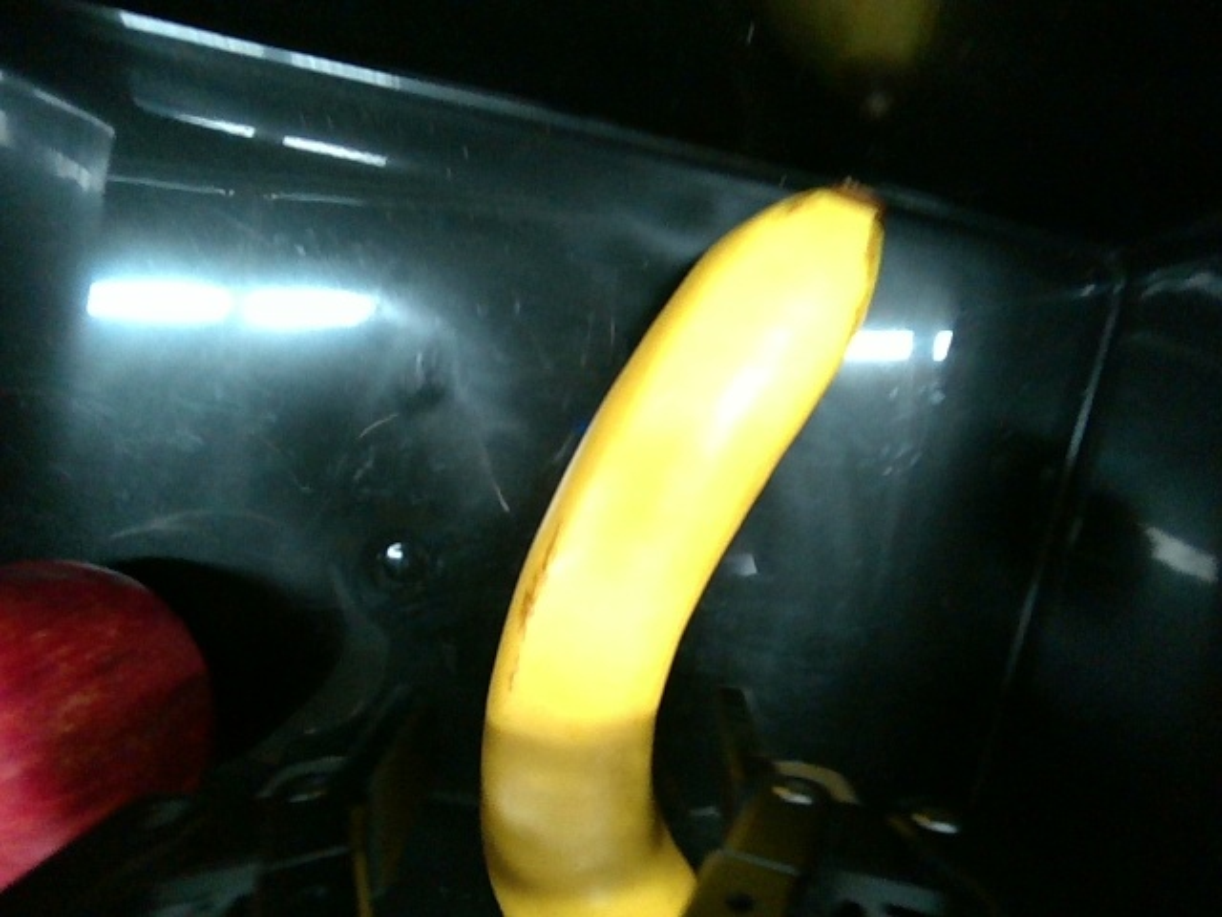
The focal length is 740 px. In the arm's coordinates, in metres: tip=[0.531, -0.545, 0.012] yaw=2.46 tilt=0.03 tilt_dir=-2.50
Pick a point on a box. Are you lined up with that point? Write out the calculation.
Box: pixel (289, 383)
Spot straight below the gripper: (570, 746)
Error right in the picture ≈ -0.063 m
Error up in the picture ≈ 0.083 m
Picture right, in the arm's axes = (cos(yaw), sin(yaw)) = (cos(2.46), sin(2.46)) = (-0.777, 0.630)
Picture up, in the arm's axes = (-sin(yaw), cos(yaw)) = (-0.630, -0.777)
Move = error right × picture right + error up × picture up = -0.063 × (-0.777, 0.630) + 0.083 × (-0.630, -0.777) = (-0.003, -0.104) m
Target = tip + move = (0.531, -0.545) + (-0.003, -0.104) = (0.528, -0.649) m
Length of the move = √((-0.003)² + (-0.104)²) = 0.104 m
Lined up (within 0.02 m)? 0.104 ≥ 0.02, so no
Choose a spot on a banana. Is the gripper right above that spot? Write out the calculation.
Banana: pixel (669, 554)
Spot straight below the gripper: (570, 746)
Error right in the picture ≈ 0.021 m
Error up in the picture ≈ 0.048 m
Picture right, in the arm's axes = (cos(yaw), sin(yaw)) = (cos(2.46), sin(2.46)) = (-0.777, 0.630)
Picture up, in the arm's axes = (-sin(yaw), cos(yaw)) = (-0.630, -0.777)
Move = error right × picture right + error up × picture up = 0.021 × (-0.777, 0.630) + 0.048 × (-0.630, -0.777) = (-0.047, -0.024) m
Target = tip + move = (0.531, -0.545) + (-0.047, -0.024) = (0.484, -0.569) m
Length of the move = √((-0.047)² + (-0.024)²) = 0.053 m
Lined up (within 0.02 m)? 0.053 ≥ 0.02, so no
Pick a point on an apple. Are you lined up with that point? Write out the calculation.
Apple: pixel (86, 709)
Spot straight below the gripper: (570, 746)
Error right in the picture ≈ -0.081 m
Error up in the picture ≈ 0.025 m
Picture right, in the arm's axes = (cos(yaw), sin(yaw)) = (cos(2.46), sin(2.46)) = (-0.777, 0.630)
Picture up, in the arm's axes = (-sin(yaw), cos(yaw)) = (-0.630, -0.777)
Move = error right × picture right + error up × picture up = -0.081 × (-0.777, 0.630) + 0.025 × (-0.630, -0.777) = (0.047, -0.070) m
Target = tip + move = (0.531, -0.545) + (0.047, -0.070) = (0.578, -0.615) m
Length of the move = √(0.047² + (-0.070)²) = 0.084 m
Lined up (within 0.02 m)? 0.084 ≥ 0.02, so no
